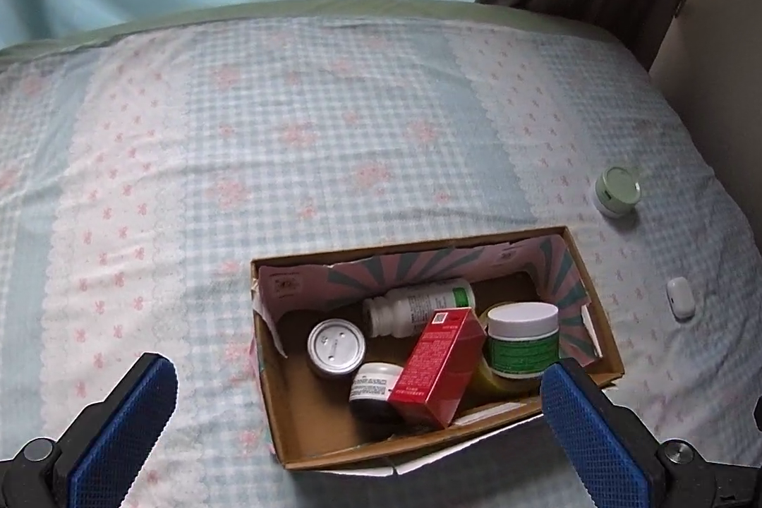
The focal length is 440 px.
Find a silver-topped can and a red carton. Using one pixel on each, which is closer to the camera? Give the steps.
Silver-topped can: at (336, 348), depth ≈ 38.5 cm
Red carton: at (438, 369), depth ≈ 33.9 cm
Comparison: 33.9 < 38.5
Closer to the camera: red carton
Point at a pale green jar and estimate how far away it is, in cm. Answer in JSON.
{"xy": [617, 190], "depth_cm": 53.3}
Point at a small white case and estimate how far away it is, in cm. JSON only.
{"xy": [680, 298], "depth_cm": 48.5}
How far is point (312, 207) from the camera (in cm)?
50.1
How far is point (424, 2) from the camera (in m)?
0.76
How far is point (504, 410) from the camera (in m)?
0.34
